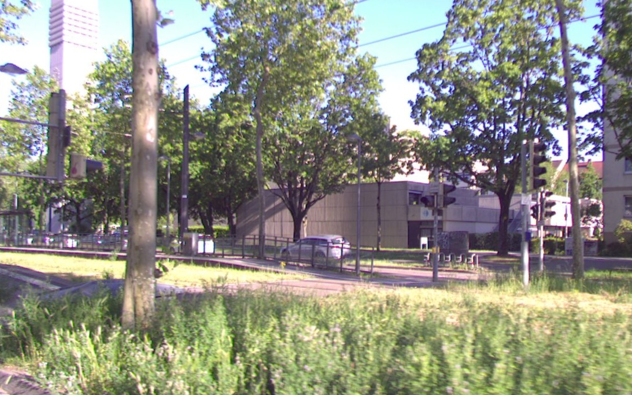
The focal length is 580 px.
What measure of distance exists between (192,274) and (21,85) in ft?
92.1

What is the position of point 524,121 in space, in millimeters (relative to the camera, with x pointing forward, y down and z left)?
(31562, -4131, -11679)

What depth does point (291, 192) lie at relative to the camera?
4522 centimetres

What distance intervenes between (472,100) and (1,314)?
87.5 ft

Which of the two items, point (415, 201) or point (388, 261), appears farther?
point (415, 201)

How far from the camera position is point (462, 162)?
110ft

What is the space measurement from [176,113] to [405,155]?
12.8 metres

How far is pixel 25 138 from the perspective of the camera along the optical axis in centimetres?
4338

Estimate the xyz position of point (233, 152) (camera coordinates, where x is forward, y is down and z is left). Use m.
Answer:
(52.58, -3.90, 7.23)

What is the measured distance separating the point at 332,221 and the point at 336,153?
9717 mm

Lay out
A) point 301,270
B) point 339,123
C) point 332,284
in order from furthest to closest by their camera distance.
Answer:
point 339,123 → point 301,270 → point 332,284

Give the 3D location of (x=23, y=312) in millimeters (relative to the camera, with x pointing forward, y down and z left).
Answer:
(10501, 1950, 5070)

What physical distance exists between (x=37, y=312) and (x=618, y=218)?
117ft

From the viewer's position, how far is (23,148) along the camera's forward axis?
4316 cm

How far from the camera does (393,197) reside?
1920 inches

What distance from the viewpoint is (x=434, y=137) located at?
98.6 feet

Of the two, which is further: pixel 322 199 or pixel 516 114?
pixel 322 199

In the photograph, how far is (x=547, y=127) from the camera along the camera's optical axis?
2855cm

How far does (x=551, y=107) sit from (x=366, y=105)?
14852mm

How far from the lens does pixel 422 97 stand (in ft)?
112

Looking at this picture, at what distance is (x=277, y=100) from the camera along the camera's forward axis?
2701 cm

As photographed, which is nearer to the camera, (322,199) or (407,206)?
(322,199)

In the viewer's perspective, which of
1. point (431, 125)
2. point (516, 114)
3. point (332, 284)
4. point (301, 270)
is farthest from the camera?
point (516, 114)
